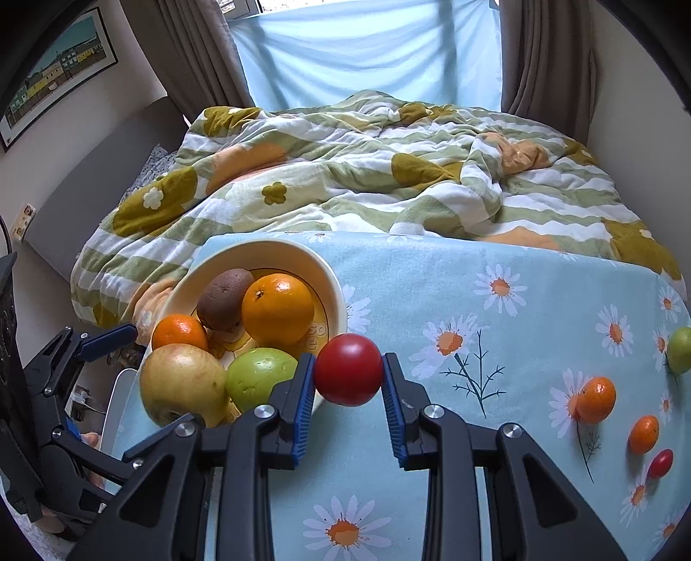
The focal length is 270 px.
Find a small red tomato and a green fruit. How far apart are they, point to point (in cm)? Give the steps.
Small red tomato: pixel (349, 369), depth ≈ 10.5 cm
Green fruit: pixel (255, 370), depth ≈ 15.5 cm
Offset across the image ≈ 6.1 cm
Depth offset = 15.5 − 10.5 = 5.0 cm
Distance = √(offset across the image² + depth offset²) = √(6.1² + 5.0²) = 7.9 cm
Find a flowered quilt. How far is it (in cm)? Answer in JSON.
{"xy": [368, 162], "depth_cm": 59.5}
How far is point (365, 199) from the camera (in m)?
0.586
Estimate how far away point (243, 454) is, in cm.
5.8
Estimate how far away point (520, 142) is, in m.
0.609
